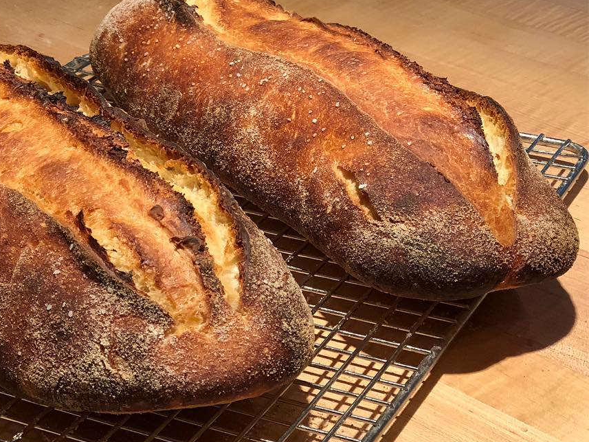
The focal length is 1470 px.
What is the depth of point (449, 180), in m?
0.685
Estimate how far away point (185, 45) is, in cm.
80.2
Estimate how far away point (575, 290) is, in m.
0.710
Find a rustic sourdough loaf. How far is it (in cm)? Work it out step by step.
Location: (336, 139)
Opposite edges: (109, 13), (570, 265)
Apparent size = sqrt((570 - 109)^2 + (265 - 13)^2) = 525 px
Real size: about 26.0 cm
Depth = focal length * real size / apparent size = 1470 * 26.0 / 525 = 72.8 cm
